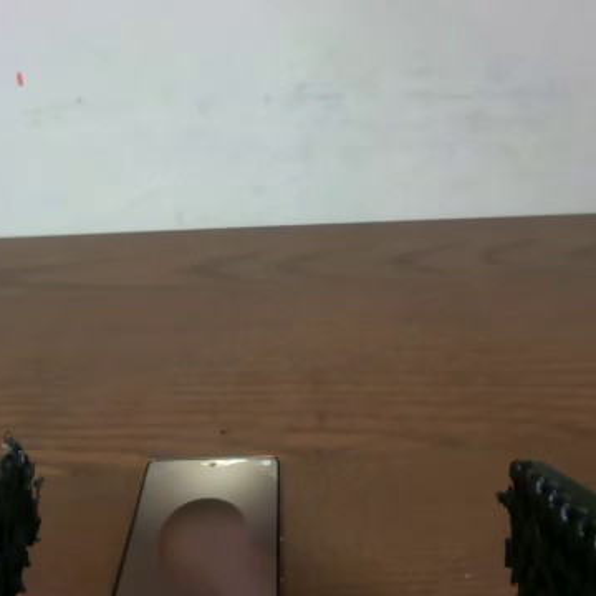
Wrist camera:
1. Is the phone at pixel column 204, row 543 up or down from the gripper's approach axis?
down
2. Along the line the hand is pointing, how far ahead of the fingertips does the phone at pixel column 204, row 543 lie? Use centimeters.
11.9 cm
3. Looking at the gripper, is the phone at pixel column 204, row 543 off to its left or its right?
left
